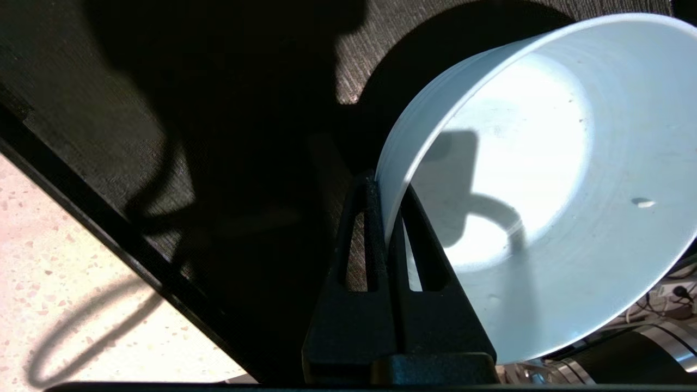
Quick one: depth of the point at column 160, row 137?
144 millimetres
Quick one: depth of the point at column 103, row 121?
139 millimetres
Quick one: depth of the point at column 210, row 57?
135 millimetres
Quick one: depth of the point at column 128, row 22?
127 millimetres
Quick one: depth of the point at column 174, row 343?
189 millimetres
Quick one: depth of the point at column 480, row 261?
196 millimetres
